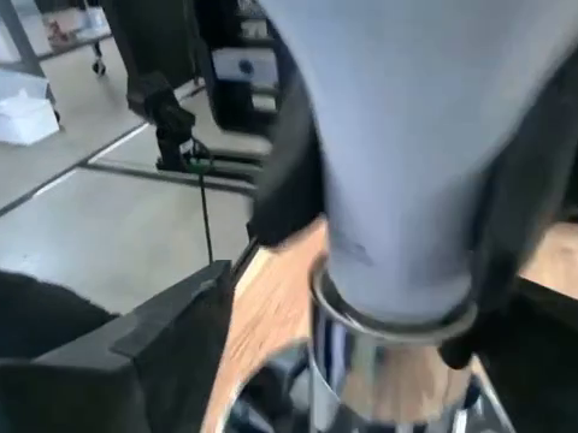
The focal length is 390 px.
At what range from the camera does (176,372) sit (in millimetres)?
72

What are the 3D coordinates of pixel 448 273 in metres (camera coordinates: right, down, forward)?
(0.031, 0.011, 0.074)

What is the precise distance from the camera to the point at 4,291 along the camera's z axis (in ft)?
2.076

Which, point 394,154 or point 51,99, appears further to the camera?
point 51,99

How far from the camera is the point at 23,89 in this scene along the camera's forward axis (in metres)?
2.756

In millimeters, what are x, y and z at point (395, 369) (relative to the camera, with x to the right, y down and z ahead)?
(23, 34, 84)

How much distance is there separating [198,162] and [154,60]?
0.608ft

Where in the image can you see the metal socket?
(282, 397)

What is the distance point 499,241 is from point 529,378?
34 millimetres

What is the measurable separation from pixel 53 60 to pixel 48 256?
6.983 ft

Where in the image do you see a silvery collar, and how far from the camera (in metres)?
[395,337], 0.080 metres

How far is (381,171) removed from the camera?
0.207 feet

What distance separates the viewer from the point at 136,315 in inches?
2.82

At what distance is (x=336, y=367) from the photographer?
0.301 feet

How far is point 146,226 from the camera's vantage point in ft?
6.042

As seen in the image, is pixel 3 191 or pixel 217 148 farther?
pixel 3 191

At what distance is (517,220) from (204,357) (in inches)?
2.67

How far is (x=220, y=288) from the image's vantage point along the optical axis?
9.6 cm

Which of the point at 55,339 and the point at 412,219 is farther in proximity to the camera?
the point at 55,339
